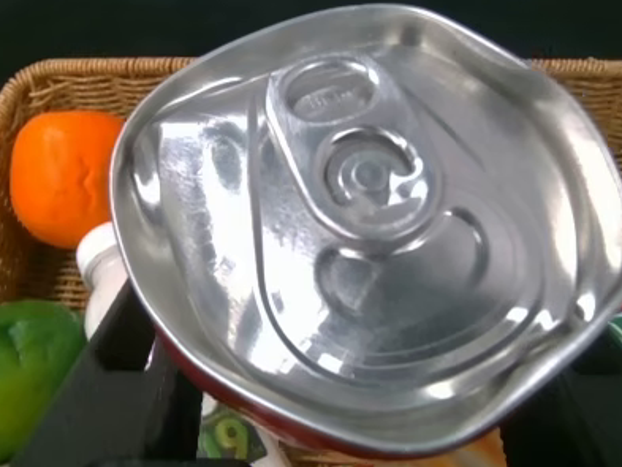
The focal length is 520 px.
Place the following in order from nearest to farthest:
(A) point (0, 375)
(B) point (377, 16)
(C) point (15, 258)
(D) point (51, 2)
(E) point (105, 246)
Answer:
1. (B) point (377, 16)
2. (A) point (0, 375)
3. (E) point (105, 246)
4. (C) point (15, 258)
5. (D) point (51, 2)

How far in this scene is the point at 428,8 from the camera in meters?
0.391

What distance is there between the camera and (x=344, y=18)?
0.109 meters

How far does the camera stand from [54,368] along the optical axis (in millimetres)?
215

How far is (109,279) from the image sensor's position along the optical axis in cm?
23.1

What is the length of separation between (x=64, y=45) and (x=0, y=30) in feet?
0.204

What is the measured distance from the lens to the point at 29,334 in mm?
215

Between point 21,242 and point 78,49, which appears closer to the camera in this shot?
point 21,242

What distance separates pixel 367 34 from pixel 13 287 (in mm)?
259

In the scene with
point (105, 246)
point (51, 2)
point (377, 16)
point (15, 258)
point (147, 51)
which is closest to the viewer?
point (377, 16)

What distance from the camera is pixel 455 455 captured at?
0.571 feet

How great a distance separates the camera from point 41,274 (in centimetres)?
29.5

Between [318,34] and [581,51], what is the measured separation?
328 millimetres

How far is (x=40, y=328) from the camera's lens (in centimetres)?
21.9

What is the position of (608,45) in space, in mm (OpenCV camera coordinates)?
(211, -134, 367)

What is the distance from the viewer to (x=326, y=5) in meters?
0.397

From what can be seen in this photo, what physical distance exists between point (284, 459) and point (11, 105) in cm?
23.7

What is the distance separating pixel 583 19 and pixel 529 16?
0.038 meters

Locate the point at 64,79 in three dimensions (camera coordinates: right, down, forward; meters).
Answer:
(-0.145, -0.090, 0.297)

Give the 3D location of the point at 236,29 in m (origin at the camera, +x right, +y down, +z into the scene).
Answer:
(-0.057, -0.155, 0.390)

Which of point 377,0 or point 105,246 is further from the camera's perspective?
point 377,0

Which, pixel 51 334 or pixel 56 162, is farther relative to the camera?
pixel 56 162

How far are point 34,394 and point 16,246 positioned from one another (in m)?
0.111
